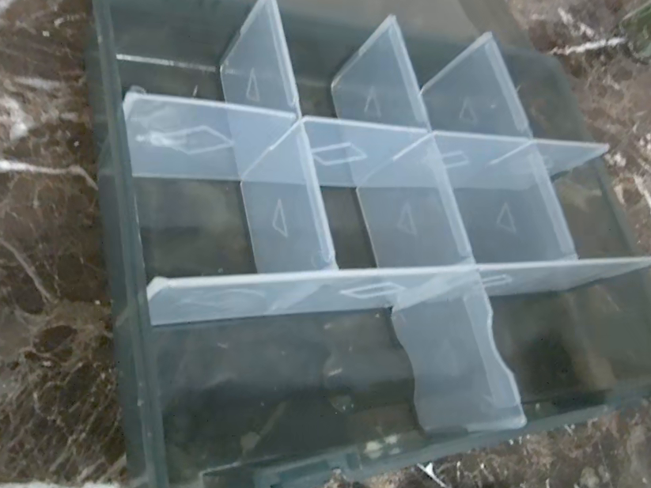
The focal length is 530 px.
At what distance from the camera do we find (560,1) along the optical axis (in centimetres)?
53.8

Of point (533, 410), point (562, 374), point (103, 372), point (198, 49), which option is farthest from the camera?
point (562, 374)

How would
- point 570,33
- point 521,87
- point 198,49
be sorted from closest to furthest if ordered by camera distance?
point 198,49 → point 521,87 → point 570,33

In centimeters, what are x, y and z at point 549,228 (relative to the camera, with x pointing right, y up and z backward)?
(10.7, 0.7, -29.8)

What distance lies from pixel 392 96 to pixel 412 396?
5.54 inches

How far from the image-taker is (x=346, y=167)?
28.6 centimetres

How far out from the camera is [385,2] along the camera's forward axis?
0.385m

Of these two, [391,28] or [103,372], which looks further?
[391,28]

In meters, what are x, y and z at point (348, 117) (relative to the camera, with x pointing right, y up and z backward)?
(0.010, 0.067, -0.313)

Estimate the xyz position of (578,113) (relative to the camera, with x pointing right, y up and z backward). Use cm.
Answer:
(14.9, 7.5, -37.0)

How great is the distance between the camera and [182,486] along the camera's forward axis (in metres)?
0.199

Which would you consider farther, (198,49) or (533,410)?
(533,410)

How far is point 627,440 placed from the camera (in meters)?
0.364

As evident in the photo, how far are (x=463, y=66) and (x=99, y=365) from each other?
261mm

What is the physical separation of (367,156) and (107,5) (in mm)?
140

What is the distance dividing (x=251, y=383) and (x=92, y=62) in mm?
147

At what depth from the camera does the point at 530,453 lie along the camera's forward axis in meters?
0.313

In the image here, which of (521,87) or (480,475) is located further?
(521,87)

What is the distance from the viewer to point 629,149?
1.652ft

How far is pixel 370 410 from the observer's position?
261 mm

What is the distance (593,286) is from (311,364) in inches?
7.74

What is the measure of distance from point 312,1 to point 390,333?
20.1cm

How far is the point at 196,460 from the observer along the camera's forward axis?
8.12 inches
